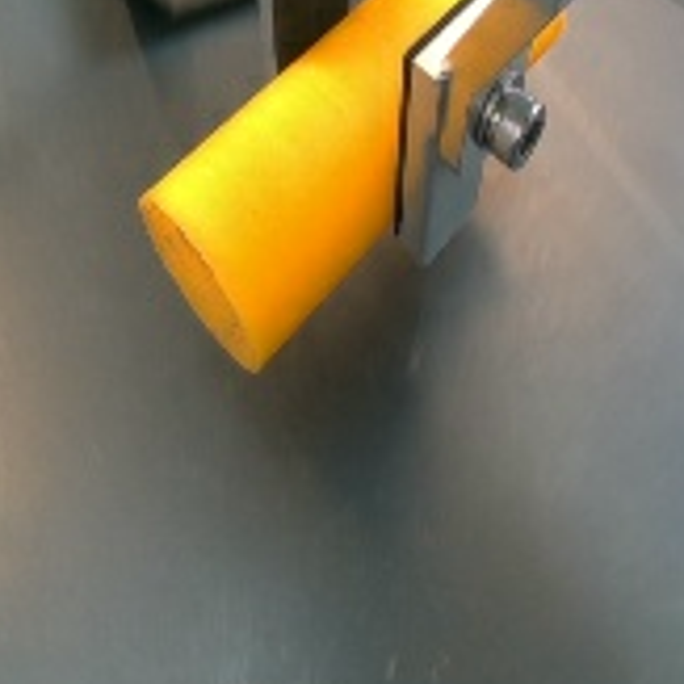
> Say the depth of the surface at (539, 94).
a. 9 centimeters b. 20 centimeters
b
> Is distance camera to the surface at (153, 572) smaller than 30 centimeters?
a. No b. Yes
b
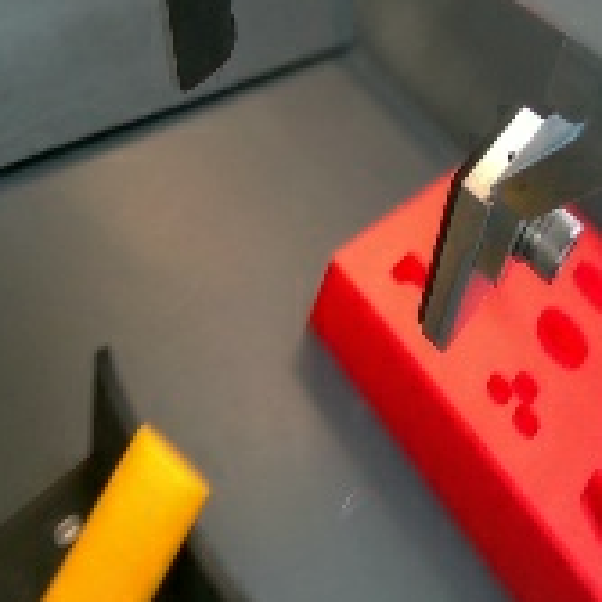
> Say the depth of the surface at (484, 463).
a. 8 centimeters b. 16 centimeters c. 32 centimeters d. 62 centimeters
c
> Is distance camera to the surface at (304, 301) smaller than 30 centimeters?
a. No b. Yes
a
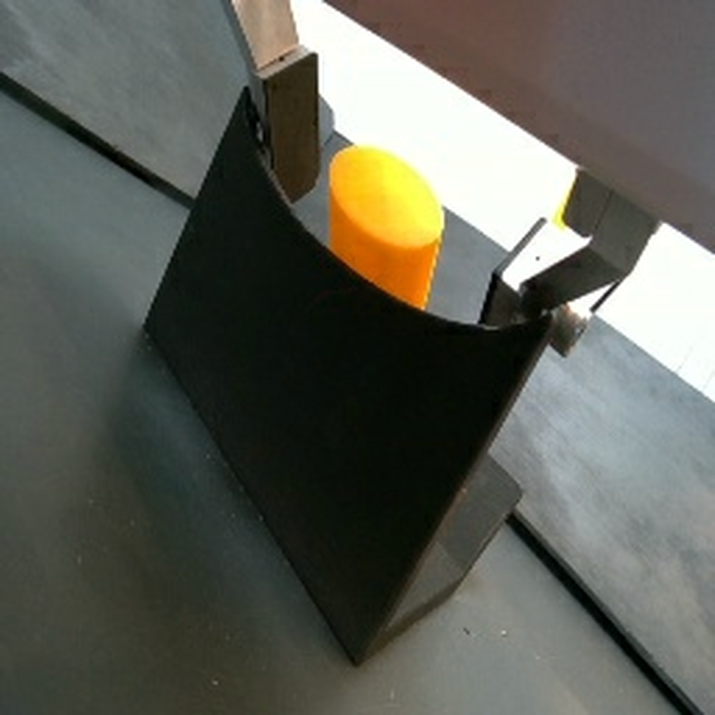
> Say the depth of the surface at (283, 389).
a. 13 centimeters b. 8 centimeters
a
> Is distance camera to the surface at (191, 272) smaller than 20 centimeters?
a. No b. Yes
b
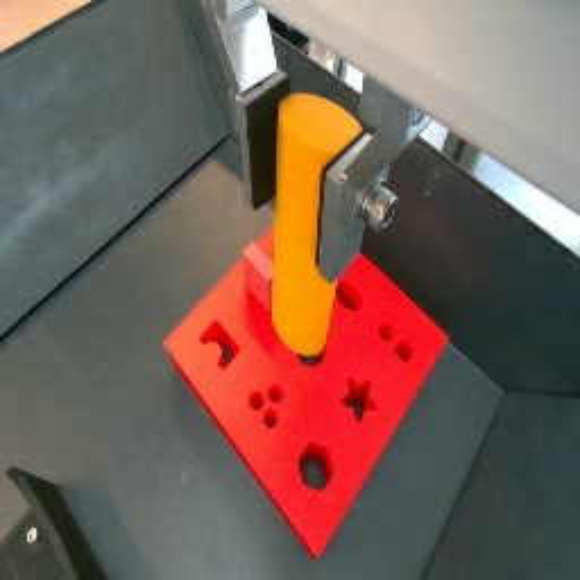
> Say the depth of the surface at (80, 118).
a. 104 centimeters b. 223 centimeters c. 22 centimeters d. 48 centimeters
d
> Is distance camera to the surface at (273, 180) smaller than 6.5 centimeters?
a. No b. Yes
a
